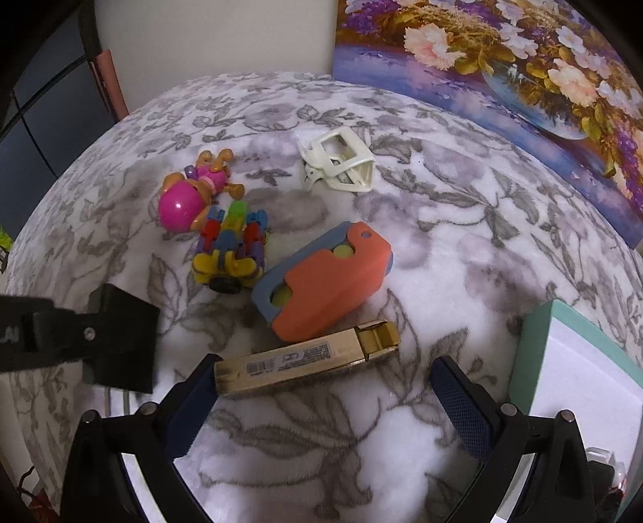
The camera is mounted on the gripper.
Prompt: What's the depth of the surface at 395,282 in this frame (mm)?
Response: 133 millimeters

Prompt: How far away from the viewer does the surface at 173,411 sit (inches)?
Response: 2.5 inches

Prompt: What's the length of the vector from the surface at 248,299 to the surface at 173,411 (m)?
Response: 0.075 meters

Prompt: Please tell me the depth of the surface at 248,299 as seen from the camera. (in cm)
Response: 12.9 centimeters

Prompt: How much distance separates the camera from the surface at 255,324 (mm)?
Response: 123 millimeters

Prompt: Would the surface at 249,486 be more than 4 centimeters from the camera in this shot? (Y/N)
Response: Y

